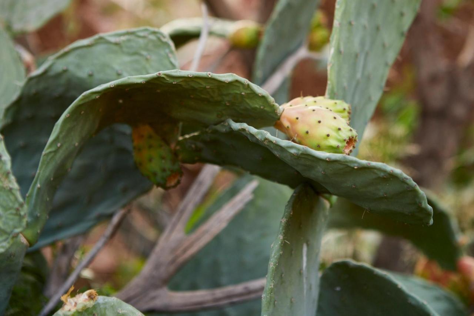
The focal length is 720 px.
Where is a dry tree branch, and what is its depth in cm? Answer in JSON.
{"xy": [182, 252], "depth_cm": 87.2}
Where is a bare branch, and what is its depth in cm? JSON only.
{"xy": [202, 297], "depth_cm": 83.5}
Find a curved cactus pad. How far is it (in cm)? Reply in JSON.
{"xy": [311, 169], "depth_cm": 60.3}
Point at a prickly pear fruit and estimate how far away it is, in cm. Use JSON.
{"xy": [317, 128], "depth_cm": 62.6}
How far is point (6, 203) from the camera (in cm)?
60.9
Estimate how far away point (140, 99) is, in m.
0.668
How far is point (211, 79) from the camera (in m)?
0.615
